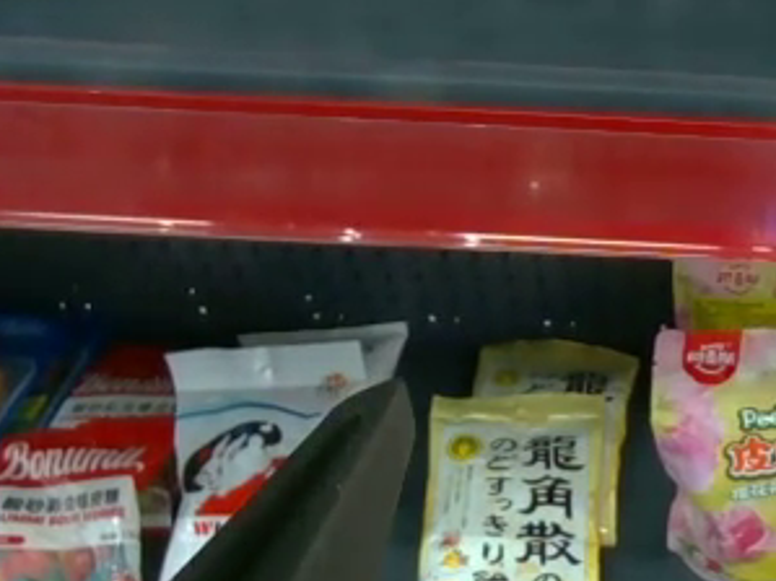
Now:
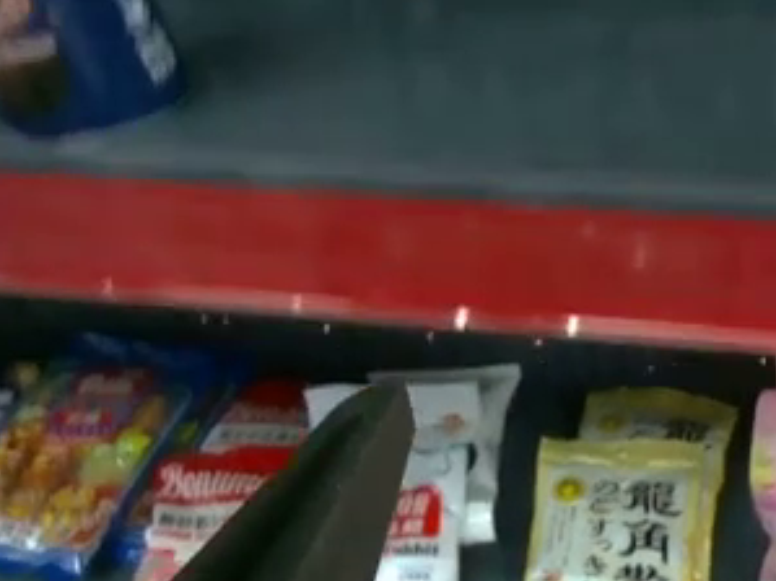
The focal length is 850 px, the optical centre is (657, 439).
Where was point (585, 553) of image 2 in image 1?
[484, 513]
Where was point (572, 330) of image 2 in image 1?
[438, 245]
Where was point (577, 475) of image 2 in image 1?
[472, 433]
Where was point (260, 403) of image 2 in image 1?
[118, 373]
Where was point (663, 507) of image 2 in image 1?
[564, 461]
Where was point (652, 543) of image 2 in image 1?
[555, 499]
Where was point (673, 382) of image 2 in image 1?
[569, 334]
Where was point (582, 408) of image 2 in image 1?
[476, 364]
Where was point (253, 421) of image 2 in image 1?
[110, 393]
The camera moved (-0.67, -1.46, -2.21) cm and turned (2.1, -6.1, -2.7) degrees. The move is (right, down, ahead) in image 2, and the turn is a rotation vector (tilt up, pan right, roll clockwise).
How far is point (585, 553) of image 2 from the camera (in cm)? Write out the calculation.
Same point in image 1: (484, 513)
Lens distortion: small
Without the rotation = (484, 513) rotated by (-2.1, 6.1, 2.7) degrees = (572, 537)
Parallax in y = 537 - 553 = -16 px
Pixels from centre = 537 - 439 = 98 px
Depth = (focal length * move down - pixels from centre * move ahead) / parallax = (850 * (-1.46) - 98 * (-2.21)) / (-16) = (-1241 - (-216.58)) / (-16) = -1024.42 / (-16) = 64.0 cm
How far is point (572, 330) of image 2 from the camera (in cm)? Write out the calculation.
Same point in image 1: (438, 245)
Lens distortion: small
Without the rotation = (438, 245) rotated by (-2.1, 6.1, 2.7) degrees = (542, 273)
Parallax in y = 273 - 330 = -57 px
Pixels from centre = 273 - 439 = -166 px
Depth = (focal length * move down - pixels from centre * move ahead) / parallax = (850 * (-1.46) - (-166) * (-2.21)) / (-57) = (-1241 - 366.86) / (-57) = -1607.86 / (-57) = 28.2 cm
